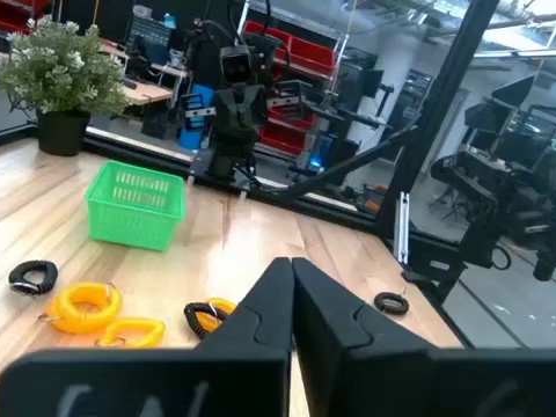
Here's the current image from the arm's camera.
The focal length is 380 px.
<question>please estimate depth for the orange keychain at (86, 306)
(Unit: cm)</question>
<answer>32.7 centimeters</answer>
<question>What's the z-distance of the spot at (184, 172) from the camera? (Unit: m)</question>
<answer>0.747 meters</answer>
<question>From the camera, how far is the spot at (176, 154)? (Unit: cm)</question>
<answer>82.5 centimeters</answer>
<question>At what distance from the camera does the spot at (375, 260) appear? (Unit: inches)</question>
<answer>27.4 inches</answer>
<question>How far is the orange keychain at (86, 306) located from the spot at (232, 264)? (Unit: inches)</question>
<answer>7.9 inches</answer>
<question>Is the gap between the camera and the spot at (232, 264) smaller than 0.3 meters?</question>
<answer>nope</answer>
